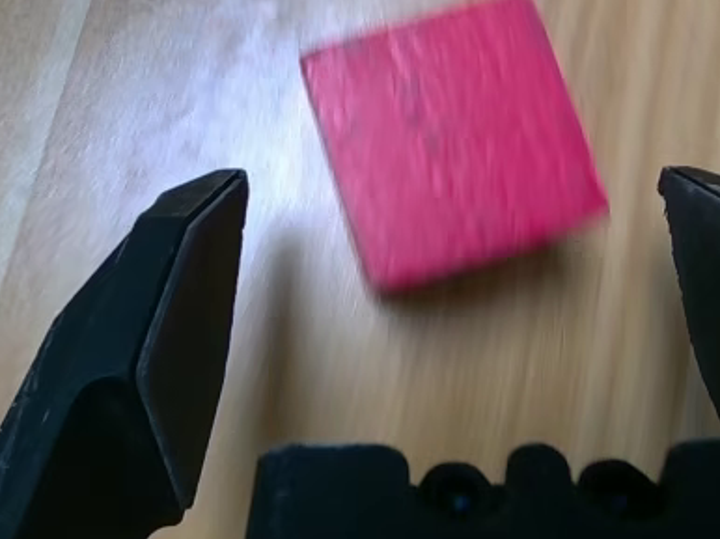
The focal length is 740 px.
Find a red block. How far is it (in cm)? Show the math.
Pixel: (452, 131)
Opposite edges: (336, 176), (571, 103)
Size in pixels = √((571 − 336)² + (176 − 103)²) = 246 px
True size ≈ 3.7 cm
Distance from the camera = focal length × true size ÷ size in pixels = 740 × 3.7 ÷ 246 = 11.1 cm
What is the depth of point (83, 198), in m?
0.145
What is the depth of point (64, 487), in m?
0.072
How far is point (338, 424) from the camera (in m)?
0.135
